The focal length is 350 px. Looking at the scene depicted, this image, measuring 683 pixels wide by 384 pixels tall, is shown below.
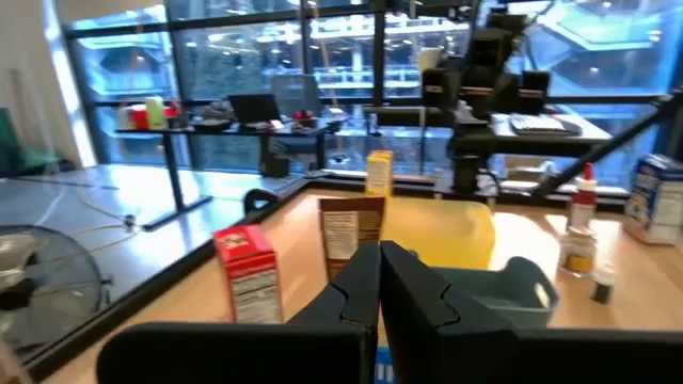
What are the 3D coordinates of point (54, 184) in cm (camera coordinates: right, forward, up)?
(-324.8, 383.4, 13.1)

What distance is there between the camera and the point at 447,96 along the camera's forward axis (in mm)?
539

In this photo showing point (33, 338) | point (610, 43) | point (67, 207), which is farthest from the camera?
point (67, 207)

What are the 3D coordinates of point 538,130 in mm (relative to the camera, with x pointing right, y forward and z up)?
(608, 1078, 204)

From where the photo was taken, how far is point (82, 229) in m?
2.715

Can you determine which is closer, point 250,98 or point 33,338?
point 33,338

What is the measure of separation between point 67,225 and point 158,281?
309.5 cm

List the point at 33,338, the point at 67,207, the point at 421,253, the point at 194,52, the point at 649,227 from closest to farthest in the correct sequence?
the point at 421,253 → the point at 649,227 → the point at 33,338 → the point at 67,207 → the point at 194,52

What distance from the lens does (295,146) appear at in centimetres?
275.0

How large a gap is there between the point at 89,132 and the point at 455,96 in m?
4.788

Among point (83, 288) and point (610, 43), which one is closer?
point (83, 288)

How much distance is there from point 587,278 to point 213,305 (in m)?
0.479

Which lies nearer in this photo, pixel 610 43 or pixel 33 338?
pixel 33 338

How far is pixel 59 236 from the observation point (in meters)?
1.384

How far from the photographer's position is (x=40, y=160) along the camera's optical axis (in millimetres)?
3866

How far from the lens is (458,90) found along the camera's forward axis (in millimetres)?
512

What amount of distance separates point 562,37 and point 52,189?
514.8 cm

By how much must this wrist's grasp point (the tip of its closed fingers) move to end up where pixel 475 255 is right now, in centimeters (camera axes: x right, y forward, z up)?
(15.6, 32.9, -5.7)

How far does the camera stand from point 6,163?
370.2cm

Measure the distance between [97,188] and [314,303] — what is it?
4467 mm

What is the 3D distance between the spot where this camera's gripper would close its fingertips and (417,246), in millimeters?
353

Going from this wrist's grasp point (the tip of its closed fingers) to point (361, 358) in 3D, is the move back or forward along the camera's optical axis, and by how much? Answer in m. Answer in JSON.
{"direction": "back", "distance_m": 0.074}

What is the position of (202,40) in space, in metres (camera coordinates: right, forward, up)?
(-1.446, 3.486, 1.582)

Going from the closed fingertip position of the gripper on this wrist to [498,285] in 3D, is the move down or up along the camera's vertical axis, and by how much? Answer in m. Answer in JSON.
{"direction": "down", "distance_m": 0.085}

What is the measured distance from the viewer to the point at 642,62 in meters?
2.654

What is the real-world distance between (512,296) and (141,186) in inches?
157.12

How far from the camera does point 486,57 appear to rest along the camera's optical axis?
522mm
